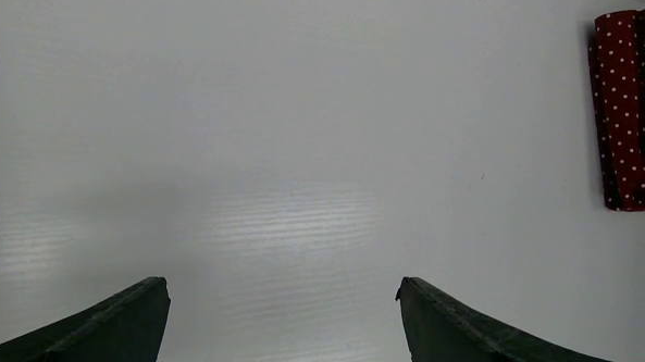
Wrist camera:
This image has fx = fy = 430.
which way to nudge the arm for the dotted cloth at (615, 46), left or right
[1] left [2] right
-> 2
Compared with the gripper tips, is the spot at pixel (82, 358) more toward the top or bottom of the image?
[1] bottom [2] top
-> 1
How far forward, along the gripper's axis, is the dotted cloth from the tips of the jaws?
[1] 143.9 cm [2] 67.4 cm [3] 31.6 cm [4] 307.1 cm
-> 3
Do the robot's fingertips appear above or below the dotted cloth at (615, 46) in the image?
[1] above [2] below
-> 2
